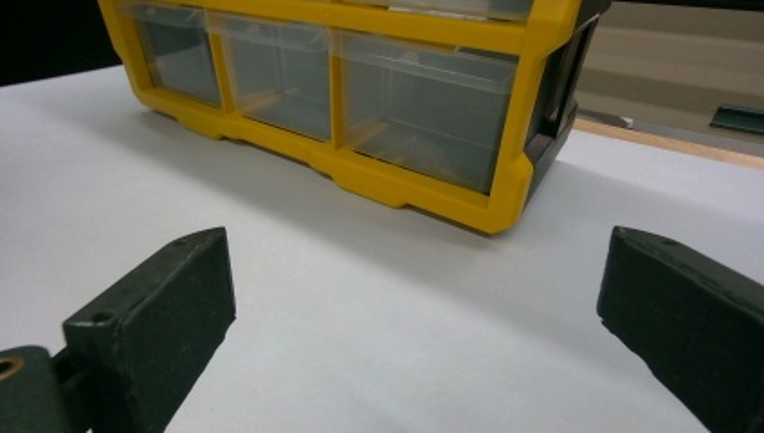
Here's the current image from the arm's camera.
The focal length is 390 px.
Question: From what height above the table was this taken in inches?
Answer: The camera is at 5.8 inches.

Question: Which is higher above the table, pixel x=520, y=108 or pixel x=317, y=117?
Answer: It's pixel x=520, y=108.

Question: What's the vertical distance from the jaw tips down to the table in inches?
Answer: The tips are 3.1 inches up.

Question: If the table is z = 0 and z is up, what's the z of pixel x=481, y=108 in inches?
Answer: It's 2.9 inches up.

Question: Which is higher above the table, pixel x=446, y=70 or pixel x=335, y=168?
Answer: It's pixel x=446, y=70.

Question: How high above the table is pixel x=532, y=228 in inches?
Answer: Its height is 0.0 inches.

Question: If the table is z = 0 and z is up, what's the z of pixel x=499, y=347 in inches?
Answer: It's 0.0 inches up.

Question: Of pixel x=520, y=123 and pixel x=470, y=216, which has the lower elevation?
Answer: It's pixel x=470, y=216.

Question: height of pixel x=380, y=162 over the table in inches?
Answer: It's 1.0 inches up.

